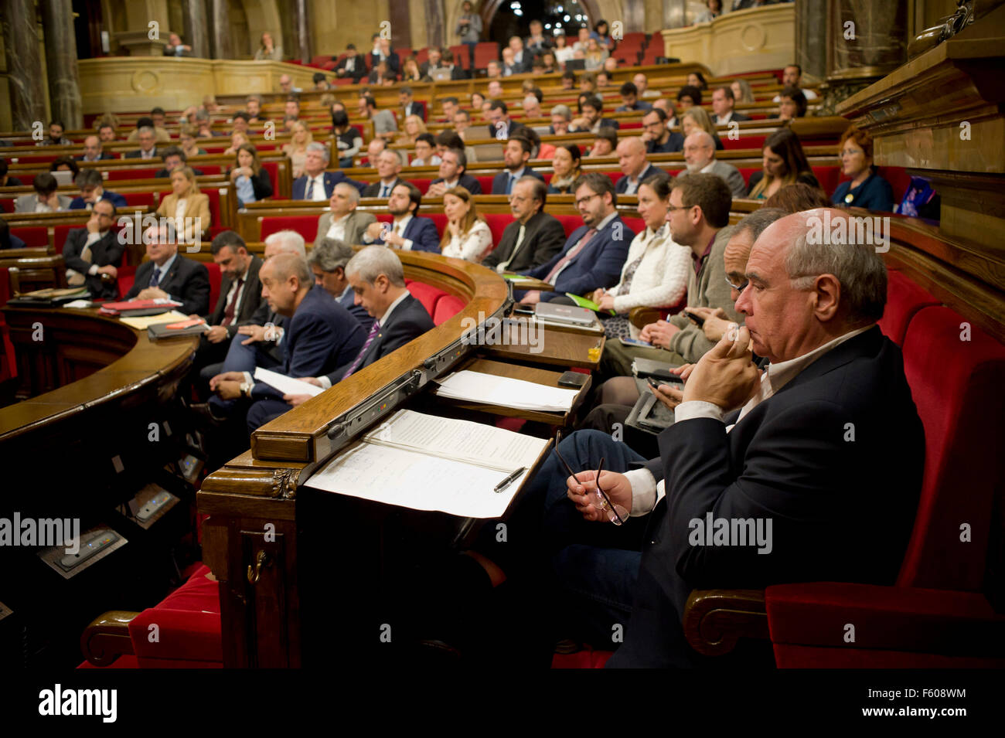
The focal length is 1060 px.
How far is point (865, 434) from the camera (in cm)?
217.2
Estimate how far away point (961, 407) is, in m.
2.194
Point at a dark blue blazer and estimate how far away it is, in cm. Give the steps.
Pixel: (783, 492)
Edges: (608, 664), (910, 389)
Size in the image = sqrt((910 - 608)**2 + (664 - 389)**2) = 408 px
Actual size ~ 85.4 cm
Distance from the camera = focal length * actual size / size in the image = 1060 * 85.4 / 408 = 221.9 cm
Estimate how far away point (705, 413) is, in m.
2.475
